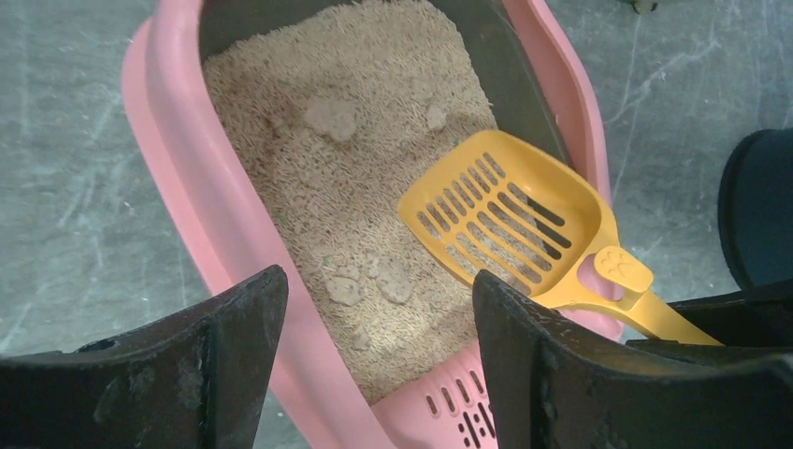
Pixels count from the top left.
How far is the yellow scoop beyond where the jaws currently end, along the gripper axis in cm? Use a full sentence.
Along the gripper's pointing direction, the yellow scoop lies ahead of the fingertips by 8.9 centimetres.

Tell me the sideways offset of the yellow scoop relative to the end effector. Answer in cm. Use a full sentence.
To be in line with the yellow scoop, the fingertips should slide 7.5 centimetres to the right.

